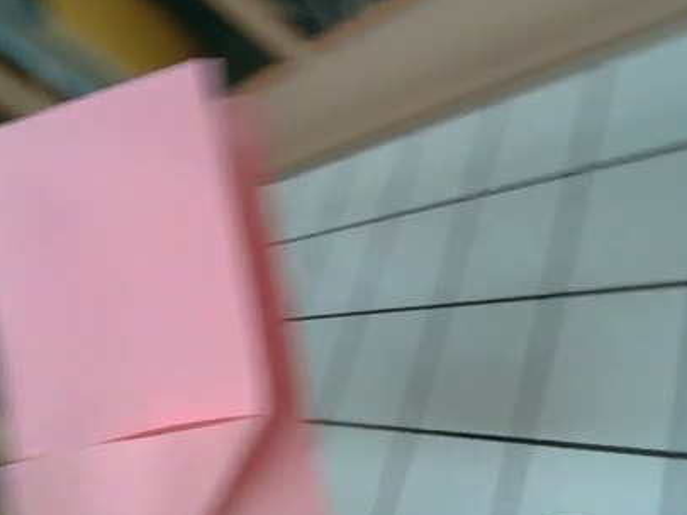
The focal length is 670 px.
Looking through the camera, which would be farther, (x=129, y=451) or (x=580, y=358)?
(x=580, y=358)

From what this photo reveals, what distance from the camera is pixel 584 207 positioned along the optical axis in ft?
1.494

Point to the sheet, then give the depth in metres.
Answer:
(116, 343), 0.193 metres

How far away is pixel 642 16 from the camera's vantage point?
1.636ft

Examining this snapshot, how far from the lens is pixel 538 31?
1.823 feet

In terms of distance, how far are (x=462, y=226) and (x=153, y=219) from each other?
1.254 feet

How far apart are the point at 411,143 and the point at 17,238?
1.629ft

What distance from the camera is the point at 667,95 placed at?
1.478 ft

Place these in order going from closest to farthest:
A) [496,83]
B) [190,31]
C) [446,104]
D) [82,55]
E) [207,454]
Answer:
[207,454], [496,83], [446,104], [190,31], [82,55]

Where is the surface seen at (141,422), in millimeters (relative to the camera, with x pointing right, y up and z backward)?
(-57, -47, -189)

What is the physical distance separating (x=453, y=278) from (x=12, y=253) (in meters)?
0.363

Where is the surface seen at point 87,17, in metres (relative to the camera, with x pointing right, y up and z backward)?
(-0.275, 0.257, -0.757)

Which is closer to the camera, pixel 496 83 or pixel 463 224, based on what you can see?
pixel 463 224

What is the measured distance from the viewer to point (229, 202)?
0.182 meters

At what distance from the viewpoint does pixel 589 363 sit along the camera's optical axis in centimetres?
38.9

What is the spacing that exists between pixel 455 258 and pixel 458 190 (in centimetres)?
6.9

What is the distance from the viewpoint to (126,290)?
0.629 ft

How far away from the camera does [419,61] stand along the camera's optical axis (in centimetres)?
63.6
